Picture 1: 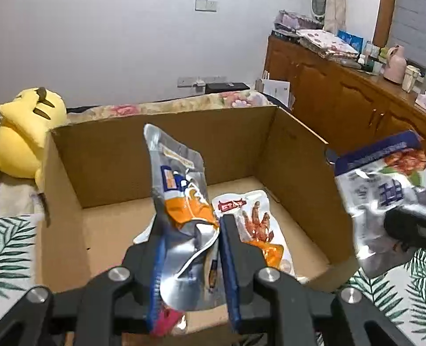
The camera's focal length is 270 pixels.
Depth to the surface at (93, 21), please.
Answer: 146 cm
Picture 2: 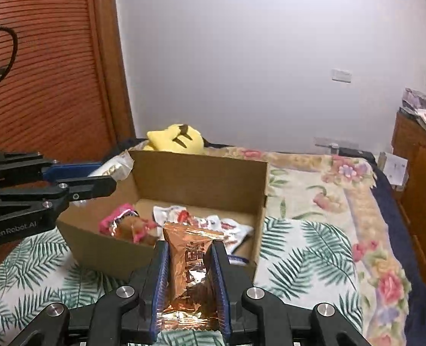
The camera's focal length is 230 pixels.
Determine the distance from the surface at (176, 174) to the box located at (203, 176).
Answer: 6 cm
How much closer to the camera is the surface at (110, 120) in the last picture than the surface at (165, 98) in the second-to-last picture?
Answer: 85 cm
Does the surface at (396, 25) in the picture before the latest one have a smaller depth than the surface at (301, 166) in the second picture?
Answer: no
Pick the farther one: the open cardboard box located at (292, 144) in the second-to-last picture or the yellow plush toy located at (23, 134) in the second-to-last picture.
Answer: the yellow plush toy
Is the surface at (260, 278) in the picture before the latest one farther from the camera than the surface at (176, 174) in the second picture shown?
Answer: no
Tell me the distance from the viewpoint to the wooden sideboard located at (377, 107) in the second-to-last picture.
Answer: 129 cm
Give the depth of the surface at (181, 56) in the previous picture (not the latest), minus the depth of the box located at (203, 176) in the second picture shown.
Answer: 142 cm
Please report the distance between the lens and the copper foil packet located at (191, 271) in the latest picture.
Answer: 11 cm
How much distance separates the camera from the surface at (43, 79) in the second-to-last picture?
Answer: 154 cm
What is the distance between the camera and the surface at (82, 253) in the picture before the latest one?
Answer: 26 cm
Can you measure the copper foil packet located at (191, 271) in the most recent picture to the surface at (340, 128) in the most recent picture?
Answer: 214 cm
